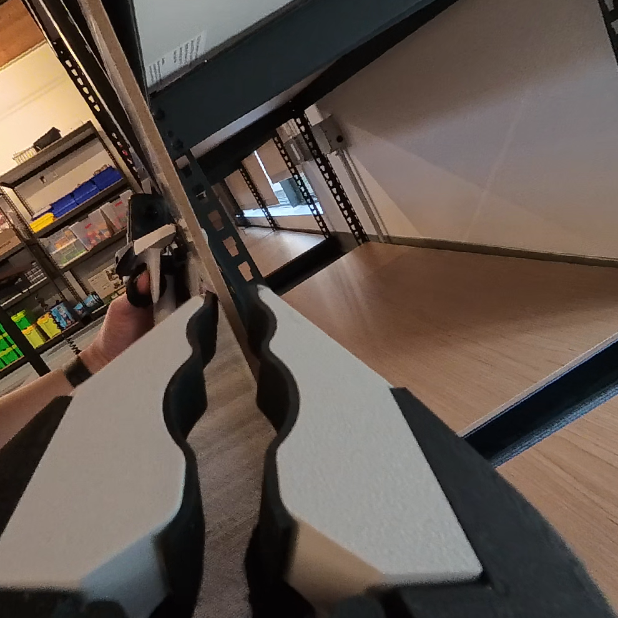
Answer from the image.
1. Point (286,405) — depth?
The depth is 3.8 inches.
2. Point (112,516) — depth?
The depth is 2.6 inches.
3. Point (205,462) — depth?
The depth is 47.8 inches.
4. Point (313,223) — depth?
The depth is 98.0 inches.
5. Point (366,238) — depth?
The depth is 77.5 inches.
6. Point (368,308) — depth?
The depth is 53.0 inches.
